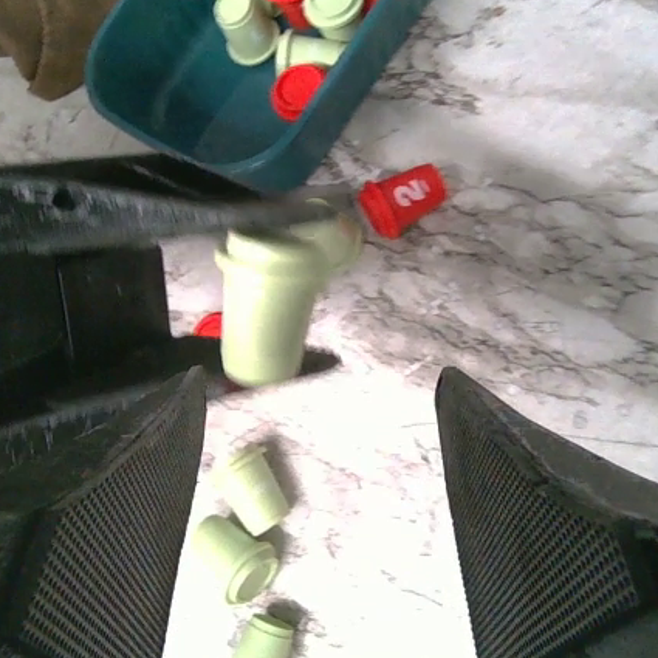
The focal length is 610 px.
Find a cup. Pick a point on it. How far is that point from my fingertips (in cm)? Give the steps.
Where the fingertips would meet: at (306, 388), depth ≈ 14.9 cm
Cup: at (242, 562), depth ≈ 30.9 cm
Forward = object depth - fingertip depth = 30.9 - 14.9 = 16.0 cm
Right of the fingertips ≈ -3.9 cm
Down from the fingertips ≈ 10.9 cm
Straight-line distance = √(forward² + right² + down²) = √(16.0² + (-3.9)² + 10.9²) = 19.7 cm
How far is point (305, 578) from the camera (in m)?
0.331
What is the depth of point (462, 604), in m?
0.306
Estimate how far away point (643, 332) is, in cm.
31.0
